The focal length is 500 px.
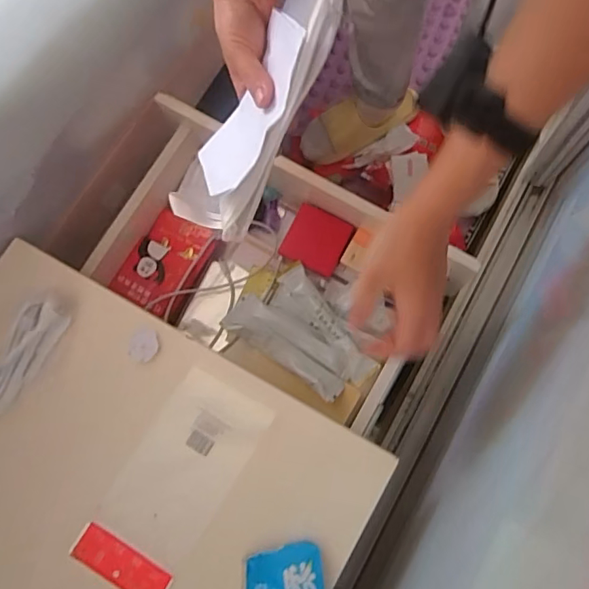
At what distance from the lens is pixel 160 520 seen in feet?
1.667

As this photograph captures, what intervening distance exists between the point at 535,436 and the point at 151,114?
1.896 ft

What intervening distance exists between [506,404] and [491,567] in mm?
147

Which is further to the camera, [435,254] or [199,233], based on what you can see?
[199,233]

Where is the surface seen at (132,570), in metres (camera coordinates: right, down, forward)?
(-0.146, 0.258, 0.505)

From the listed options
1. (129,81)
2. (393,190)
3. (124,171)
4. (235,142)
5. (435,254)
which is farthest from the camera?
(393,190)

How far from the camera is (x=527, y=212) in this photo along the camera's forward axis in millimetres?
787

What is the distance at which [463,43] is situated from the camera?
354 millimetres

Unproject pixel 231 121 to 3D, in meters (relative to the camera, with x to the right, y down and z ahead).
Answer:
(-0.053, -0.157, 0.460)

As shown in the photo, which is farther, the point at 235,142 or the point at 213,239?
the point at 213,239

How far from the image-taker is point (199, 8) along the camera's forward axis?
65.6 cm

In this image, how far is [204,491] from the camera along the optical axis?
1.657 ft

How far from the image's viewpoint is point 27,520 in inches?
22.78

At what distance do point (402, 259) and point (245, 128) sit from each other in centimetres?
17.9

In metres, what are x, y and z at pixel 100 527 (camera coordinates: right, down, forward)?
(-0.178, 0.221, 0.516)

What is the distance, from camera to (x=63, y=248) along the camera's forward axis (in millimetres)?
671

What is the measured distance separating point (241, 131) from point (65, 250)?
0.345 meters

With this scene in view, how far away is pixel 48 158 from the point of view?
22.45 inches

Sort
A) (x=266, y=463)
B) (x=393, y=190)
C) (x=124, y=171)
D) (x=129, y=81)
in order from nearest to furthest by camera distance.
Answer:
(x=266, y=463)
(x=129, y=81)
(x=124, y=171)
(x=393, y=190)

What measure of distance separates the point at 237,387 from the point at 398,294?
0.218m

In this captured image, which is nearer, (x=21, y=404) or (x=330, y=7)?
(x=330, y=7)

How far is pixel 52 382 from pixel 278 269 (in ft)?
0.911

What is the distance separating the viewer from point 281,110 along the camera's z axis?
37.4cm
